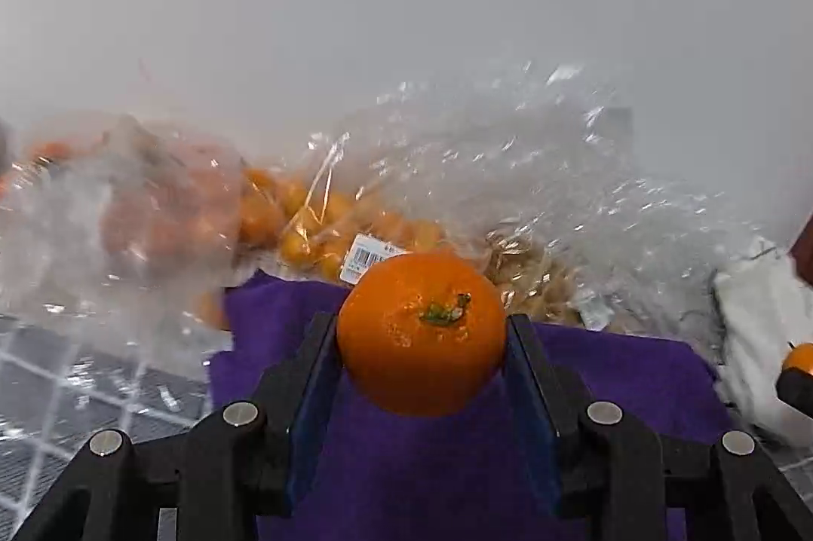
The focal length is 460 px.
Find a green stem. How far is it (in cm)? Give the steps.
Location: (441, 315)
Edge pixels: (421, 320), (467, 306)
Apparent size = sqrt((467 - 421)**2 + (320 - 306)**2) = 48 px
True size ~ 1.1 cm
Depth = focal length * true size / apparent size = 460 * 1.1 / 48 = 10.5 cm
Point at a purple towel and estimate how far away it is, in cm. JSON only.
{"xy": [428, 497], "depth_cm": 21.0}
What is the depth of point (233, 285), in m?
0.299
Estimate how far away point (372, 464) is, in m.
0.217
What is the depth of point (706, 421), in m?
0.281
